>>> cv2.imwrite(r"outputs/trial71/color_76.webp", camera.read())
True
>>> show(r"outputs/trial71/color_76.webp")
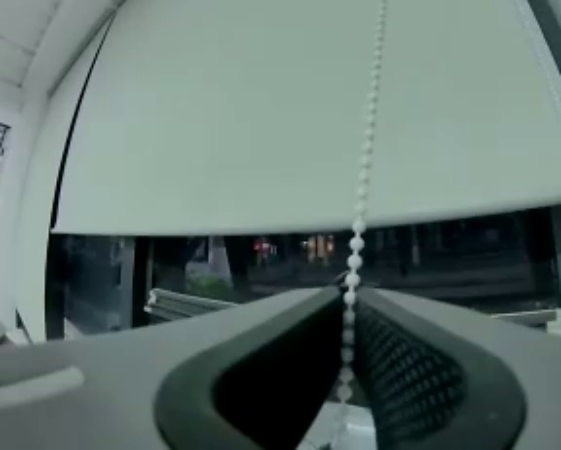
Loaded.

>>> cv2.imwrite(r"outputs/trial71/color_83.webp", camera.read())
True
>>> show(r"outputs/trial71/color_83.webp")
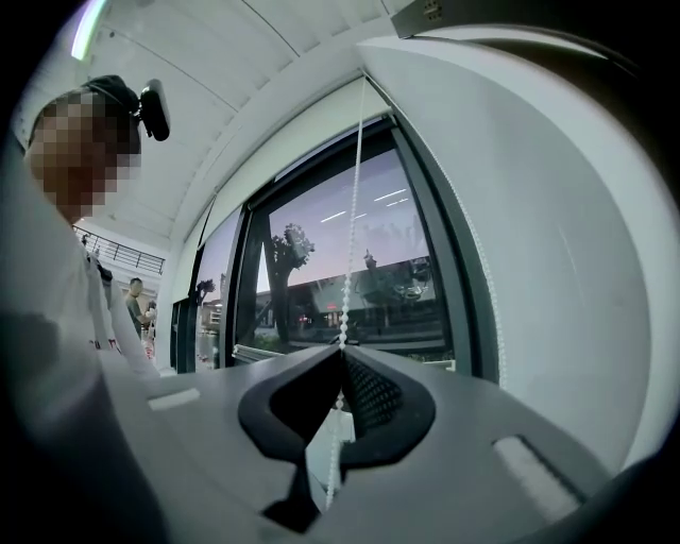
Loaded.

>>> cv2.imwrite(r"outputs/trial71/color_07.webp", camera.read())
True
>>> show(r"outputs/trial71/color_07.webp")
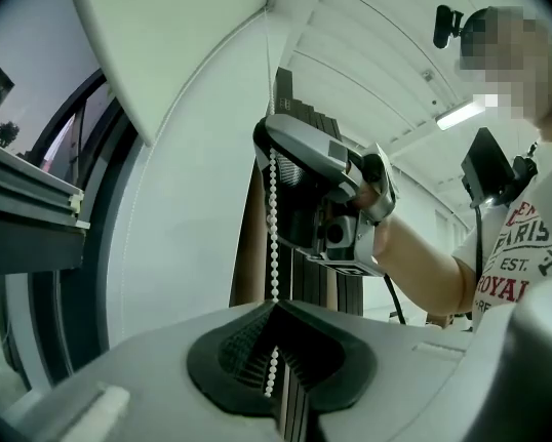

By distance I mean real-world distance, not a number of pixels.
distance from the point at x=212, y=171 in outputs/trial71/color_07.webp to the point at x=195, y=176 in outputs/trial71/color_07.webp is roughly 3.5 cm
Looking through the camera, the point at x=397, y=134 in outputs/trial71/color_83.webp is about 40.6 cm away.
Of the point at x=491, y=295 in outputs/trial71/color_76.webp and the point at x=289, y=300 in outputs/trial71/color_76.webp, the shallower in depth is the point at x=289, y=300 in outputs/trial71/color_76.webp.
